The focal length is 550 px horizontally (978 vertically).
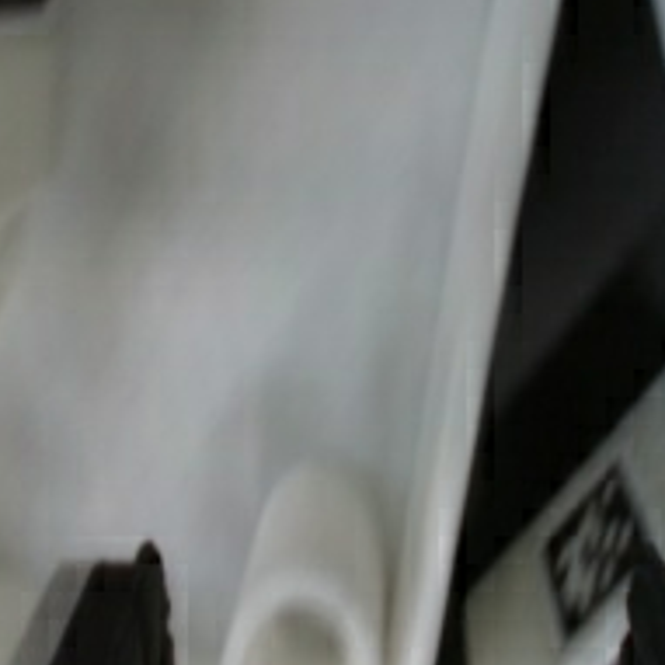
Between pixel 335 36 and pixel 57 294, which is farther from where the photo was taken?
pixel 57 294

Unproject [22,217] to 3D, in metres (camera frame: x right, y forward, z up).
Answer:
(-0.084, 0.155, 0.018)

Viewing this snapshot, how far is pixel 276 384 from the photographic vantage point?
0.157 metres

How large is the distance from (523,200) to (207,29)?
0.273 feet

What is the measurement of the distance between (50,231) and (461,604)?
129 mm

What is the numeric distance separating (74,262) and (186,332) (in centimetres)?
3.2

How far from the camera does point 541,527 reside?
15.4 cm

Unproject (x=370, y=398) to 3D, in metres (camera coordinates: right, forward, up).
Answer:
(0.011, 0.154, -0.010)

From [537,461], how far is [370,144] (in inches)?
2.69

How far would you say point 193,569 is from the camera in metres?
0.170

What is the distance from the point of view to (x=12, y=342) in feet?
0.535

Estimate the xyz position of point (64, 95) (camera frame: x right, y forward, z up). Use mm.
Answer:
(-69, 146, 35)

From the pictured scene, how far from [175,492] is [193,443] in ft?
0.035

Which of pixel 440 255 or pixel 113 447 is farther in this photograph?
pixel 113 447

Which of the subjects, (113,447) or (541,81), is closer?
(541,81)

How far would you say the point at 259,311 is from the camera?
0.503 ft

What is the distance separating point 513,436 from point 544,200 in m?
0.038

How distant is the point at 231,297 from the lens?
0.503 feet

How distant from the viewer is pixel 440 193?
0.462 ft

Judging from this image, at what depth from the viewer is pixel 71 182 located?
151 millimetres

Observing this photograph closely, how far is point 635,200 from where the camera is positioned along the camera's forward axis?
0.444ft
